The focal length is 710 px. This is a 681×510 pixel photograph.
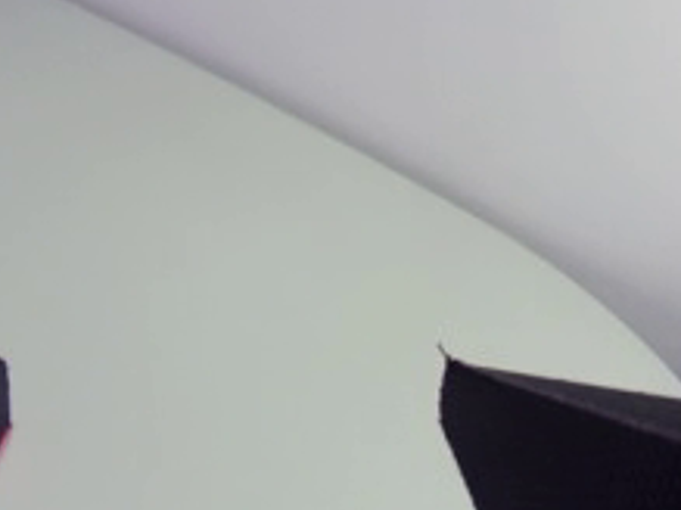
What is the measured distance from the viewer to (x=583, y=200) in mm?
757

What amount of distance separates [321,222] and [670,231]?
41.4cm

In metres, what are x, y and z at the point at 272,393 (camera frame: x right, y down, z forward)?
(-0.044, 0.092, 0.461)

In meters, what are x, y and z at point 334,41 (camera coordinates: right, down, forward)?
(-0.003, -0.222, 0.720)

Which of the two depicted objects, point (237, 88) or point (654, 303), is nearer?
point (237, 88)

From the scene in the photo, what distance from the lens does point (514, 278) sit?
715 millimetres

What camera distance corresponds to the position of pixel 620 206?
74.9 cm

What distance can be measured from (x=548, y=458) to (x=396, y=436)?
410mm

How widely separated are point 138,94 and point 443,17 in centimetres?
31.4

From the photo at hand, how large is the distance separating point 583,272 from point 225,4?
50.7 centimetres

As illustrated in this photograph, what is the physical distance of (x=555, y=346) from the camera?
65.6 centimetres

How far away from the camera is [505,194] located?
773mm

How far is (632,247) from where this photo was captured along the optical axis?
772mm

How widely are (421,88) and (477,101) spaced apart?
0.199ft

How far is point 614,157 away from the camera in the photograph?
72.1 cm

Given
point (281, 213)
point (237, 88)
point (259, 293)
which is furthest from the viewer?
point (237, 88)

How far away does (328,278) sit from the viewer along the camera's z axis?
57.6cm

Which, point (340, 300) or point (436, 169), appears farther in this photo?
point (436, 169)

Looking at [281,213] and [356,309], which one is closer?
[356,309]

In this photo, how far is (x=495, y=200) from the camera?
780mm

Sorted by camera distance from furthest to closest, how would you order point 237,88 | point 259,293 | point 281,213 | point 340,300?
point 237,88
point 281,213
point 340,300
point 259,293

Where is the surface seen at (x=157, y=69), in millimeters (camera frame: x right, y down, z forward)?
(-188, -192, 700)

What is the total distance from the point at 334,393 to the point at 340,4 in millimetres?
410
